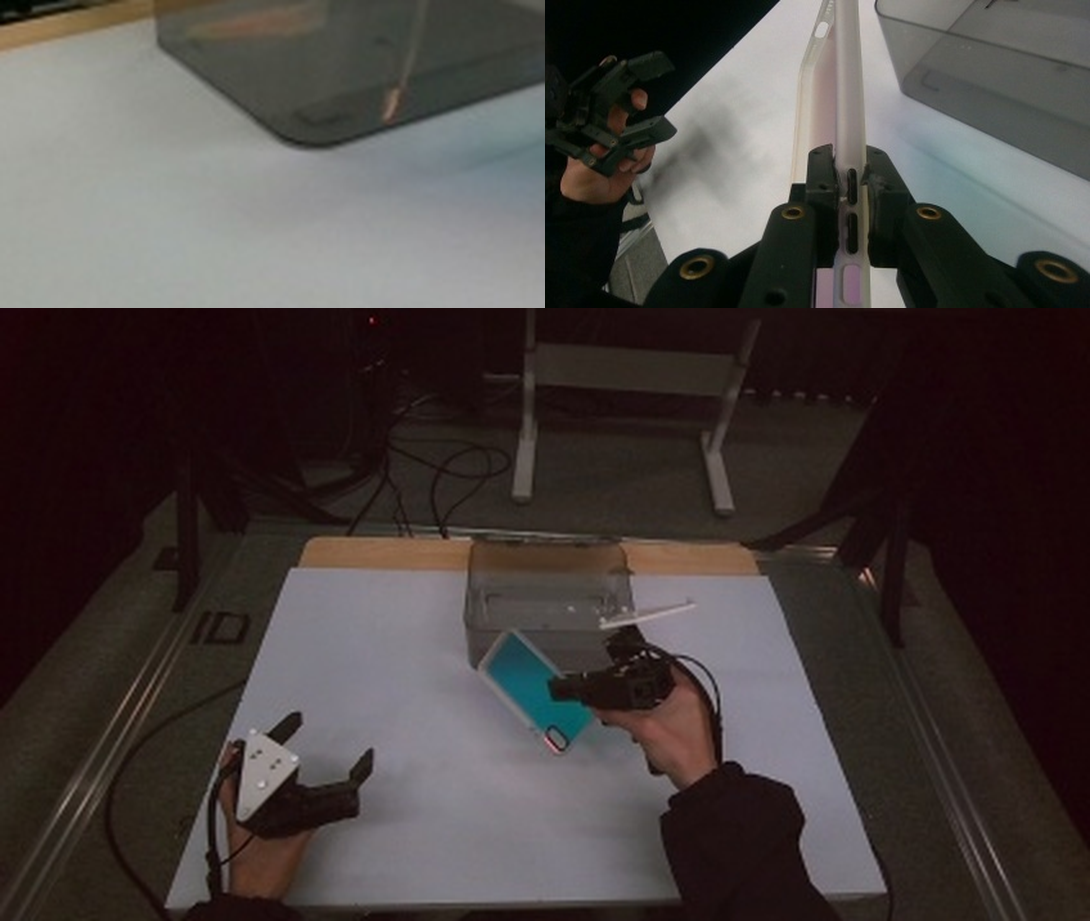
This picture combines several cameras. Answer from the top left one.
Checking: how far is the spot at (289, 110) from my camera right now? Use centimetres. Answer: 31.3 centimetres.
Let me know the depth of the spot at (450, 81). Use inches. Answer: 13.5 inches.
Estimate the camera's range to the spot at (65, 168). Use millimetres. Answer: 296 millimetres.
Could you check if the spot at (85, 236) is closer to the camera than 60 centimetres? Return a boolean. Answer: True
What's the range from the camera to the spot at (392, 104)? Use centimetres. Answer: 32.8 centimetres.
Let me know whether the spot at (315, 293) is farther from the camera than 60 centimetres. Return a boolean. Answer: False
